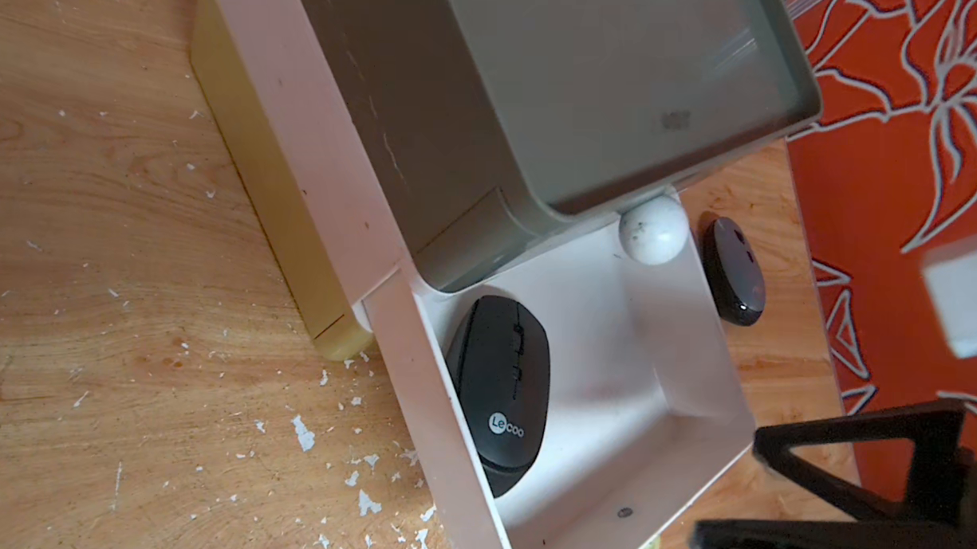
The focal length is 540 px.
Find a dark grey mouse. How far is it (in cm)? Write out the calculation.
Position in the image: (496, 357)
Opposite edges: (479, 299), (533, 461)
Span in pixels = √((533 − 479)² + (461 − 299)²) = 171 px
Physical span ≈ 8.2 cm
Depth = focal length × physical span ÷ span in pixels = 540 × 8.2 ÷ 171 = 25.9 cm
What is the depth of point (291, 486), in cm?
30.8
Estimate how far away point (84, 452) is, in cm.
26.3
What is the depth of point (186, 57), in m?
0.32
